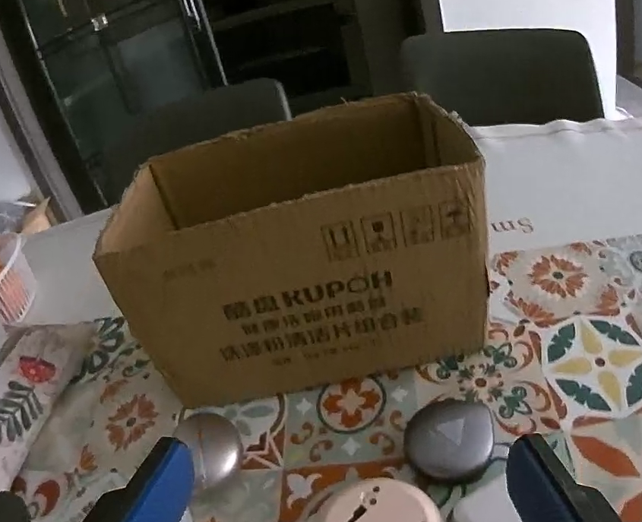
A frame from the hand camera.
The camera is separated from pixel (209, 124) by 72.5 centimeters.
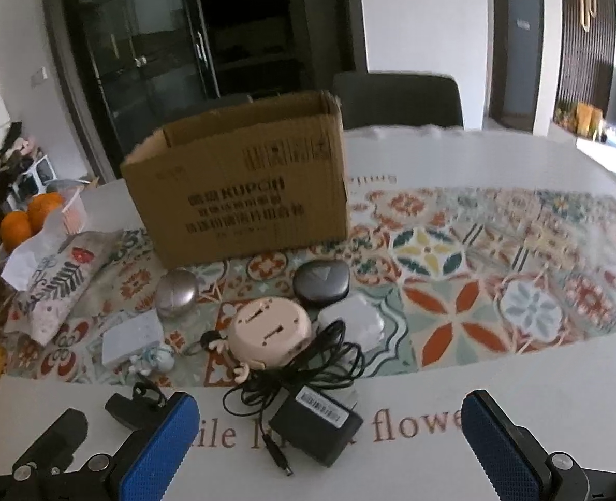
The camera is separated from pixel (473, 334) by 25.0 centimeters.
